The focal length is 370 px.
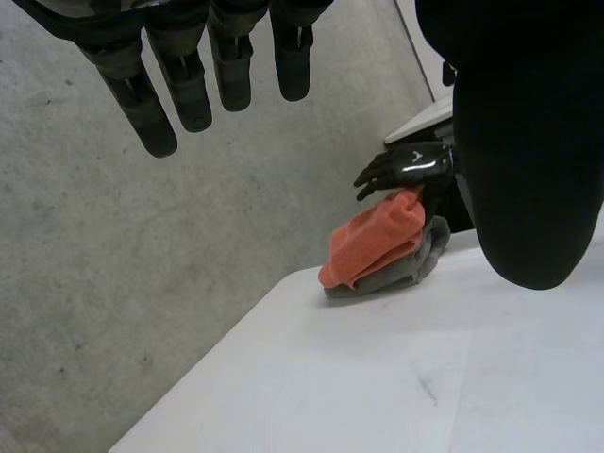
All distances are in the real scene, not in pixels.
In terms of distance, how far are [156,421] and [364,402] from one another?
0.385 meters

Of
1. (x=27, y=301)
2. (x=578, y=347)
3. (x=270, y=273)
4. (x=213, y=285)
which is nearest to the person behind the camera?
(x=578, y=347)

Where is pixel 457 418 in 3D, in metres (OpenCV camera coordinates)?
(0.147, 0.180, 0.350)

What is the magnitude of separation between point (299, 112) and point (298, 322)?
80.1 centimetres

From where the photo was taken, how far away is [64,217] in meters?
0.633

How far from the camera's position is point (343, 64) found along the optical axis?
5.271ft

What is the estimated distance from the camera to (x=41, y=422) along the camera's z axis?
54.5 centimetres

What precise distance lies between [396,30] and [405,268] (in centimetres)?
220.7

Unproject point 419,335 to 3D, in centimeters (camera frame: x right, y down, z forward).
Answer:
(15.5, 14.1, 49.2)

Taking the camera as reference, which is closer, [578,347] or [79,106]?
[578,347]

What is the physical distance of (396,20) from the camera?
2.363 meters

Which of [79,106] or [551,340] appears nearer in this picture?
[551,340]

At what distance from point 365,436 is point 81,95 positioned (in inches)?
29.63

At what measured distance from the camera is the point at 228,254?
89.2cm

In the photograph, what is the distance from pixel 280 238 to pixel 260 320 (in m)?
0.300

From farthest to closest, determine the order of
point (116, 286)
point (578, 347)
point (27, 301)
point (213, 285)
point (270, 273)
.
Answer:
1. point (270, 273)
2. point (213, 285)
3. point (116, 286)
4. point (27, 301)
5. point (578, 347)

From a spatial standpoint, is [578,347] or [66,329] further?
[66,329]

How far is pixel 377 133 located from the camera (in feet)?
5.654

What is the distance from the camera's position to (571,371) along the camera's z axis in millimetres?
339

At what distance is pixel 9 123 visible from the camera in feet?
1.977

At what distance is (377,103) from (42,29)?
1.432 metres

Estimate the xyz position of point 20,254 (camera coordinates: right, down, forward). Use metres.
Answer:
(-0.441, 0.038, 0.573)

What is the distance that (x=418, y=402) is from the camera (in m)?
0.390
